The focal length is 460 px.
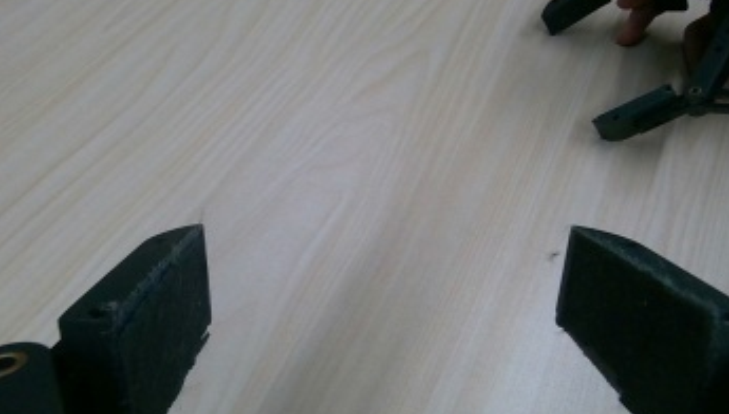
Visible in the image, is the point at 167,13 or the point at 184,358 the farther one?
the point at 167,13

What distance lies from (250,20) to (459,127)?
15.6 cm

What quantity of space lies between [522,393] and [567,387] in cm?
2.1

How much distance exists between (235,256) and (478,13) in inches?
9.49

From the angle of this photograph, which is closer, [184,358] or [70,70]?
[184,358]

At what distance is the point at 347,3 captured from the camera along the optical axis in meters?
0.322

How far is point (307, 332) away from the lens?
20.3cm

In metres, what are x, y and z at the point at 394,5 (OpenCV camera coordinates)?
(0.020, -0.141, 0.325)

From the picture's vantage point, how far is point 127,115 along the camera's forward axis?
254mm

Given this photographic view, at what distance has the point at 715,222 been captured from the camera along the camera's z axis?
0.258m

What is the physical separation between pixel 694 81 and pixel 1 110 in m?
0.371

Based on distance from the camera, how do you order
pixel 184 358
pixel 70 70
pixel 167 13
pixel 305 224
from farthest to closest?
pixel 167 13, pixel 70 70, pixel 305 224, pixel 184 358

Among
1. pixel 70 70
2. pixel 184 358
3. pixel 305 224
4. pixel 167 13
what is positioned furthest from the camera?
pixel 167 13

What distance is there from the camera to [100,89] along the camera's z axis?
261 millimetres

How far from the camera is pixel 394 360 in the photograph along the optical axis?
0.201 metres

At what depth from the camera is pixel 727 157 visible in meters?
0.283

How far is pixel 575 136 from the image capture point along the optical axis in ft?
0.914

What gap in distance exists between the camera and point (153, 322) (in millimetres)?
71

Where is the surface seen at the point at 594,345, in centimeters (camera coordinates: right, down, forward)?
(4.3, 2.6, 8.7)

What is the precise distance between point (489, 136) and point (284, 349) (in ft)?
0.548

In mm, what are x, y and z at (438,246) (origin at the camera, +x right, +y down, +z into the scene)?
(37, 20, 232)

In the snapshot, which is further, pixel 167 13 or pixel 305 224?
pixel 167 13

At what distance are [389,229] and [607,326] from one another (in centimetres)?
15.3
